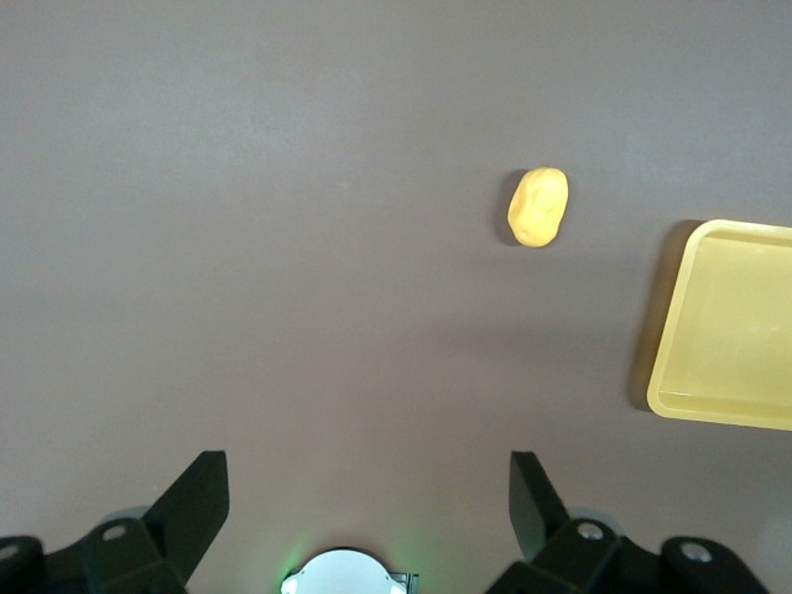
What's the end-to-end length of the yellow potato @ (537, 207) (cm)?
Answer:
I make the yellow potato @ (537, 207) about 9.0 cm.
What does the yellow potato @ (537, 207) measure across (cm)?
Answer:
My estimate is 6.0 cm.
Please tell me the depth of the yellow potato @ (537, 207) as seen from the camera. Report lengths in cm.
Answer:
Its depth is about 54.5 cm.
